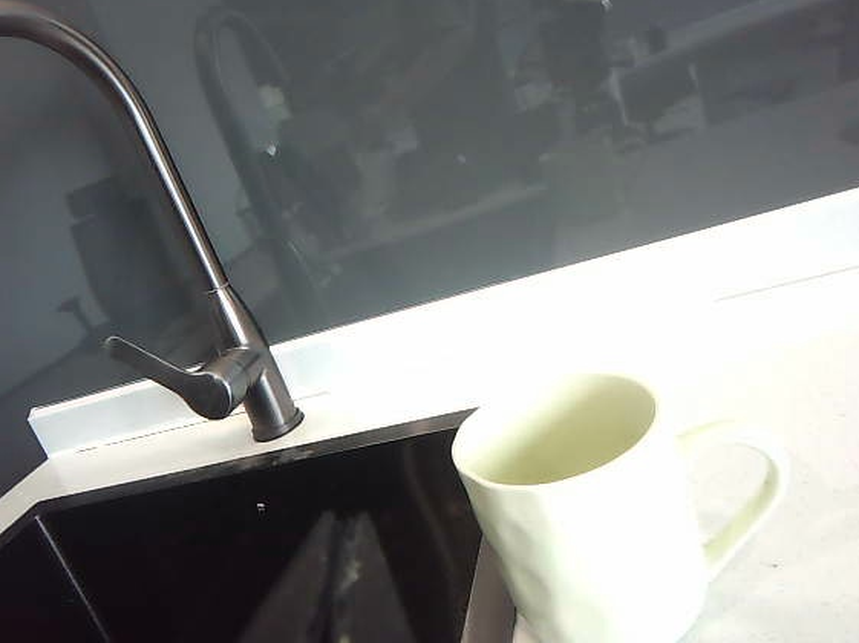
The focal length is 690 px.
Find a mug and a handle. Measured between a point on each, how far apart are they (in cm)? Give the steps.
Mug: at (545, 498), depth ≈ 25.7 cm
Handle: at (698, 440), depth ≈ 27.4 cm
Offset across the image ≈ 6.6 cm
Depth offset = 27.4 - 25.7 = 1.7 cm
Straight-line distance = √(offset across the image² + depth offset²) = √(6.6² + 1.7²) = 6.8 cm
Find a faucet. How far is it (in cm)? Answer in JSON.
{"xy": [242, 374], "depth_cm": 58.2}
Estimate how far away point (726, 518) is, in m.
0.34
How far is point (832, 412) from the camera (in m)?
0.38
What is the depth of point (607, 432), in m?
0.31
